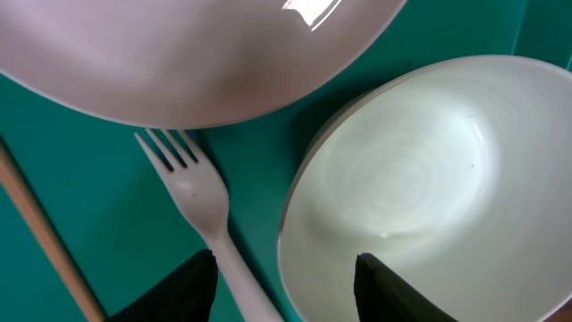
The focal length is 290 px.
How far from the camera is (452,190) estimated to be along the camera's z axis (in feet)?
0.468

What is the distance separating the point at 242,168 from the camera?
5.34 inches

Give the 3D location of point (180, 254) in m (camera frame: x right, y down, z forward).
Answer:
(-0.055, 0.048, 0.150)

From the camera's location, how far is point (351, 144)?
0.130 meters

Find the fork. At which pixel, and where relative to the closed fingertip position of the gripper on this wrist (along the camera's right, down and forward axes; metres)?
(201,201), offset (-0.039, -0.015, 0.039)

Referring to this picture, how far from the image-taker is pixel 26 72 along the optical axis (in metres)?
0.102

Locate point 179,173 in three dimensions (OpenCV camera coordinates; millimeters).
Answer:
(-48, 5, 129)

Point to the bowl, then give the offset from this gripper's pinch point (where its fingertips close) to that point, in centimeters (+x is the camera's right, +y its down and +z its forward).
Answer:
(429, 179), offset (7.0, -2.5, 4.4)

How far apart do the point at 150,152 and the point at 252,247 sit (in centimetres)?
6.8

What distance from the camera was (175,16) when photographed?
0.110 m

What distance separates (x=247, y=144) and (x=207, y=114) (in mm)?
26

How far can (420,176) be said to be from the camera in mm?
139

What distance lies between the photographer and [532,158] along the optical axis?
11.8cm

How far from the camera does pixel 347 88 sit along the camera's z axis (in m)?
0.125

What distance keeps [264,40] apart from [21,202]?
13.6 centimetres

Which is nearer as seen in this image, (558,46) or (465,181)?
(558,46)

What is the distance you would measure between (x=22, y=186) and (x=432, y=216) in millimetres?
198

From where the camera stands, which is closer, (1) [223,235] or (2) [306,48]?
(2) [306,48]
